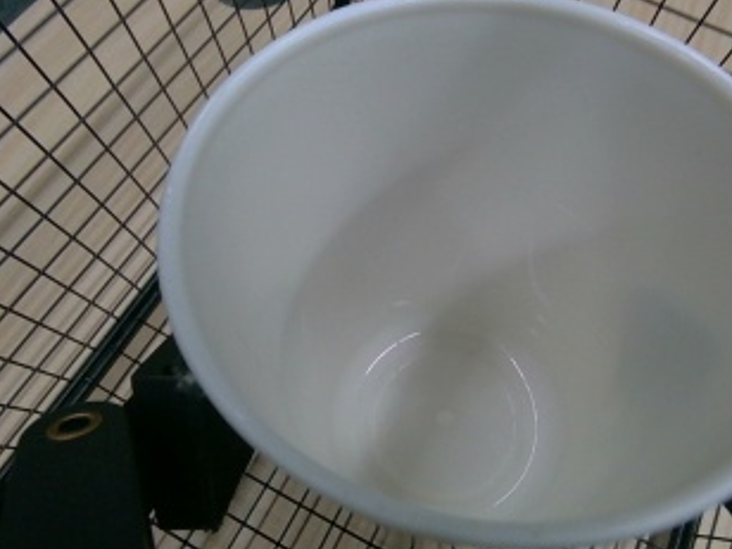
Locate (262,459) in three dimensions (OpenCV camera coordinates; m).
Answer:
(-0.035, 0.063, 0.179)

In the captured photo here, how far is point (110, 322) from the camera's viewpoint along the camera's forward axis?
203 mm

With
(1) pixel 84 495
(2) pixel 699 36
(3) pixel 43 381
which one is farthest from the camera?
(2) pixel 699 36

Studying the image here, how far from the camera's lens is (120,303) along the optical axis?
0.673 feet

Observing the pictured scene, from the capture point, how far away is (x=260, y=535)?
0.170 metres

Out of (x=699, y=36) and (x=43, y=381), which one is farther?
(x=699, y=36)

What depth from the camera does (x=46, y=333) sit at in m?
0.203

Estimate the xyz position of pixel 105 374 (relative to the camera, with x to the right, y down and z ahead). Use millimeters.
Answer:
(-94, 36, 195)

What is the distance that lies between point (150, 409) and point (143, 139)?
0.196 meters

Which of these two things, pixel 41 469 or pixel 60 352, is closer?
pixel 41 469

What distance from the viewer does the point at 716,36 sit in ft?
0.814

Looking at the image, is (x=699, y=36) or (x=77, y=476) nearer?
(x=77, y=476)

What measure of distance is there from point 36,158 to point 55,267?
55 millimetres

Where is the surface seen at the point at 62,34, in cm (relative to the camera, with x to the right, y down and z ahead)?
(-14.5, -11.6, 26.0)

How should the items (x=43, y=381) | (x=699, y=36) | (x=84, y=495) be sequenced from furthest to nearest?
(x=699, y=36) → (x=43, y=381) → (x=84, y=495)

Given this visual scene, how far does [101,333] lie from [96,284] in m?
0.021

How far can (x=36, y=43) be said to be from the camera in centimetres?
25.7

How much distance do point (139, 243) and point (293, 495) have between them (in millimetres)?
116

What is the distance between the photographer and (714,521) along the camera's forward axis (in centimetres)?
16.5

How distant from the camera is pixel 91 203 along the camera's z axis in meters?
0.226

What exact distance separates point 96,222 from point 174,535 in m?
0.128

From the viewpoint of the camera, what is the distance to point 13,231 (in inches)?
8.72

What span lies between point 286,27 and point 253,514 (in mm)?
221
